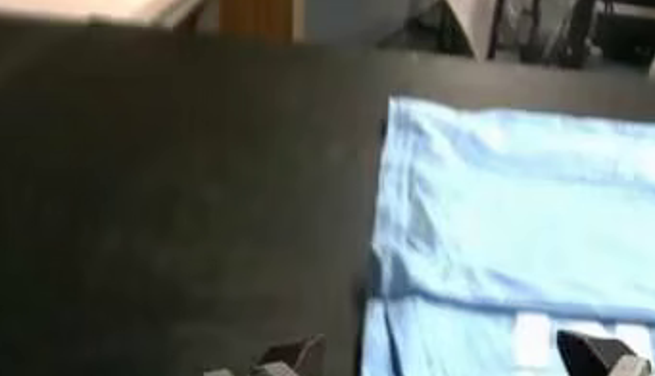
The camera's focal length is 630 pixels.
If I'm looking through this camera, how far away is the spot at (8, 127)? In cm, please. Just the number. 40.2
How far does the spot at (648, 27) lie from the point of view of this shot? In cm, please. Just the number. 354.4
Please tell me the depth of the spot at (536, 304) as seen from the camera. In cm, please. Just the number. 26.8
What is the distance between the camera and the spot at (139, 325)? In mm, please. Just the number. 256
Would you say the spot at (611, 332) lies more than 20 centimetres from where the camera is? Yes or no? yes
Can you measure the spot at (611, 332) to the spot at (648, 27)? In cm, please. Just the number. 388.2
